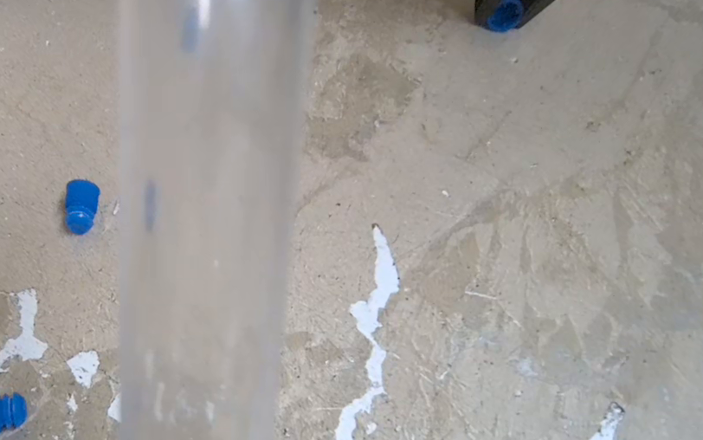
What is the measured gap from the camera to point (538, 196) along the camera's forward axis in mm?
309

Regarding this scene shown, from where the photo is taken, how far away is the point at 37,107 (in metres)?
0.29

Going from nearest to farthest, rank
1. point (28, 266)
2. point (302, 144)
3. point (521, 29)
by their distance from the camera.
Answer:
point (28, 266) → point (302, 144) → point (521, 29)

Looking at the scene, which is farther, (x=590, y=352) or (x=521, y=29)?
(x=521, y=29)

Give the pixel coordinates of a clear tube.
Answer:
[207, 167]

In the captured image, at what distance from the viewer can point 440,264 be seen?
28.0 centimetres

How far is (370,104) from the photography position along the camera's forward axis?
0.33 metres

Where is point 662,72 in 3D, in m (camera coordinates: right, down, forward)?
(0.144, -0.064, 0.365)

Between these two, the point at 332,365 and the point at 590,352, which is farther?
the point at 590,352

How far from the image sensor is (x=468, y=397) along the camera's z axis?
248 millimetres

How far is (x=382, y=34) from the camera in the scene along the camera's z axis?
0.36 m

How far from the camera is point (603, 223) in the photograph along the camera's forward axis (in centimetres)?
30.6

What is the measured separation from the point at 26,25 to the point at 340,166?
7.99 inches

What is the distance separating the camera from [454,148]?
318mm

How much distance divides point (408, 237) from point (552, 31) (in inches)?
5.94

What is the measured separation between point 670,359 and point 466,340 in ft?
0.25

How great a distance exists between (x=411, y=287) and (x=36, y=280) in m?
0.17

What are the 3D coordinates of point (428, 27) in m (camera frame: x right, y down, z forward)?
(0.035, -0.095, 0.363)
